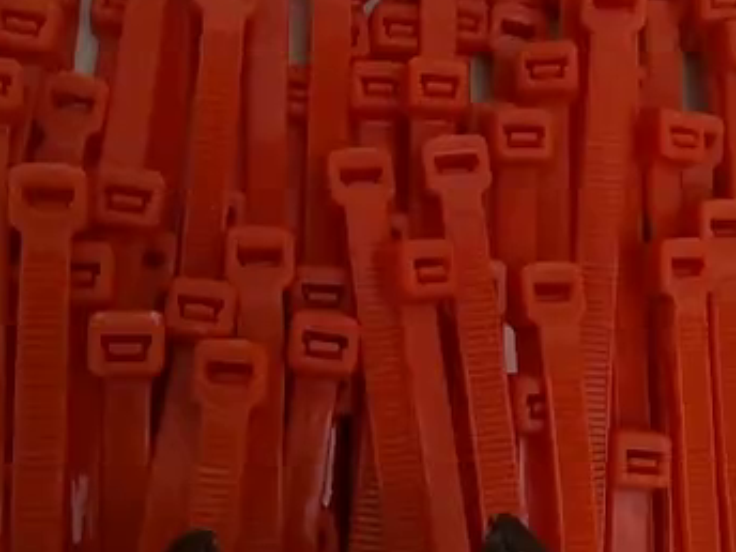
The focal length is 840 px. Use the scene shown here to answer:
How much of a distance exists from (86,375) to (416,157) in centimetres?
5.4

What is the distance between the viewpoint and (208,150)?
0.378 ft

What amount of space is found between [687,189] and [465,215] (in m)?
0.041

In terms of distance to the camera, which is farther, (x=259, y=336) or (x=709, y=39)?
(x=709, y=39)

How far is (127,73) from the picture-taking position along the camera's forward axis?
115 millimetres

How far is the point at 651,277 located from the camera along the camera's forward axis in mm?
123

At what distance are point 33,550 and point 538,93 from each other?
0.092 metres

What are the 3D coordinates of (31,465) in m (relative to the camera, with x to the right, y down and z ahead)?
(-0.040, 0.022, 0.098)

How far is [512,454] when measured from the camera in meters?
0.113

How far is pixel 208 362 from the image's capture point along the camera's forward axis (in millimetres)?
107

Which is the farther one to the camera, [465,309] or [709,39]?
[709,39]

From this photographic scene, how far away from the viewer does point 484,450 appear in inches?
4.44

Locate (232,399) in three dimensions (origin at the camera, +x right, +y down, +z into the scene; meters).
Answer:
(-0.017, 0.016, 0.106)

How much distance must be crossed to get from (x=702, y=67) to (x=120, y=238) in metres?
0.102

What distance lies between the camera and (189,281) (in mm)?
108

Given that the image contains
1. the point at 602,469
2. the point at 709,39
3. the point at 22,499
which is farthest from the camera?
the point at 709,39

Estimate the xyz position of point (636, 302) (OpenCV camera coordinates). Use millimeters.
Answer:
(40, 4, 125)

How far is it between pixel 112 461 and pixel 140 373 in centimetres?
1.1

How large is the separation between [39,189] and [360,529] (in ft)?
0.196

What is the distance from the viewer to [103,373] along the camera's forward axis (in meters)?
0.102

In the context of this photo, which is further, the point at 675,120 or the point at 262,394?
the point at 675,120

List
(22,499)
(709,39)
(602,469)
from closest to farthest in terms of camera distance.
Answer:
(22,499)
(602,469)
(709,39)

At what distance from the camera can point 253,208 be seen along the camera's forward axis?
0.117 meters
